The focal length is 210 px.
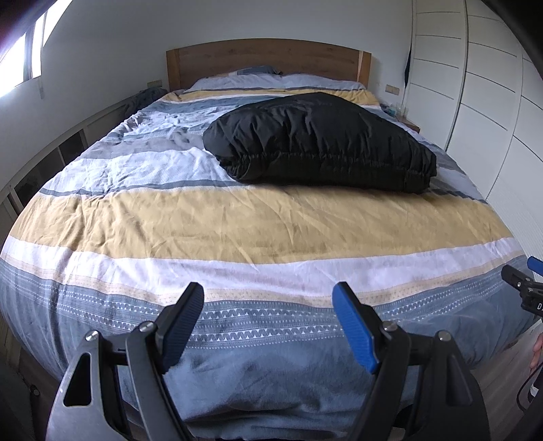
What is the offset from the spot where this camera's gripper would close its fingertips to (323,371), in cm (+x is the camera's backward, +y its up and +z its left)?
(-2.2, -9.5, -5.0)

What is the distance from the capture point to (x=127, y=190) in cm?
39.4

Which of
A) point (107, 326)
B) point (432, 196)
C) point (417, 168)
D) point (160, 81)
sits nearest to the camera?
point (107, 326)

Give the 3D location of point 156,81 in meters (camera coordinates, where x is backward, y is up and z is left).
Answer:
(-1.484, 1.487, 1.135)

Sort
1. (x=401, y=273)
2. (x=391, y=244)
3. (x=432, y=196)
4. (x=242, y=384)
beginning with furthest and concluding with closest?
1. (x=432, y=196)
2. (x=391, y=244)
3. (x=401, y=273)
4. (x=242, y=384)

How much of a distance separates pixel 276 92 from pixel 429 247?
145.2 cm

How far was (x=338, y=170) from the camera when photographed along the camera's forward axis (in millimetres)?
362

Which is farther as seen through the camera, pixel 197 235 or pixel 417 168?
pixel 417 168

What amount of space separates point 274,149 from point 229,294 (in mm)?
252

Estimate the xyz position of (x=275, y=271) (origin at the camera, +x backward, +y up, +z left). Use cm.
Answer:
(-26.9, -5.6, -0.9)

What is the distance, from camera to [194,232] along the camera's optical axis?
31.2 cm

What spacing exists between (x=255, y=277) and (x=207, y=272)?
63 mm

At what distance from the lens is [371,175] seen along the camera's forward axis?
367 millimetres

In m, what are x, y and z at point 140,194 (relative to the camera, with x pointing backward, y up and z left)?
(-0.383, 0.073, 0.275)

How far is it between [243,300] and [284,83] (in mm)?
1658

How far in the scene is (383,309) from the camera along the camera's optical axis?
0.227 metres

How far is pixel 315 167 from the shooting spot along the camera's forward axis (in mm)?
363

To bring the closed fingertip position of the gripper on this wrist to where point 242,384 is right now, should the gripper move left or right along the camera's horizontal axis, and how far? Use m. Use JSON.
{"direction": "left", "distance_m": 0.023}

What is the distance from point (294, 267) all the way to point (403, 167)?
313 mm

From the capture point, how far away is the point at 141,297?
221 millimetres

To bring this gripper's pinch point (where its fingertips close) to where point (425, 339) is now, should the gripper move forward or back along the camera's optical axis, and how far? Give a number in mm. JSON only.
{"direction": "back", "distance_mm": 70}

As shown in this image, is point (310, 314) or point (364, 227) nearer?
point (310, 314)

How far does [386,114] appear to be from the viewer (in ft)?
3.794

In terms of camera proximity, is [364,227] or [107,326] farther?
[364,227]

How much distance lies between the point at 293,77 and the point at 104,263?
175.0 centimetres

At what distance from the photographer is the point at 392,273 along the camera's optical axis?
0.264 metres

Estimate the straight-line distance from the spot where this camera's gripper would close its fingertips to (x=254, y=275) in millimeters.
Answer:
135
